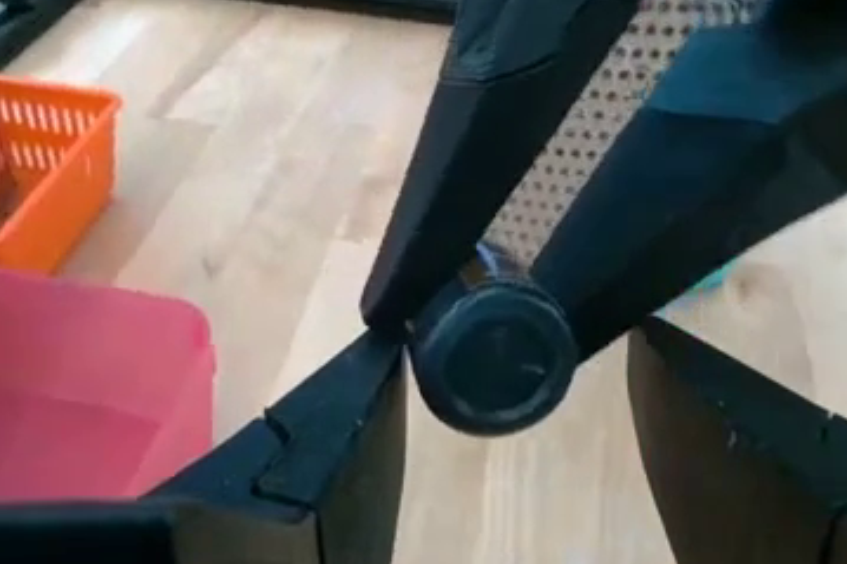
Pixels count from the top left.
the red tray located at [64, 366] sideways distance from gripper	160 mm to the left
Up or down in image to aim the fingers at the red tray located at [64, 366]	down
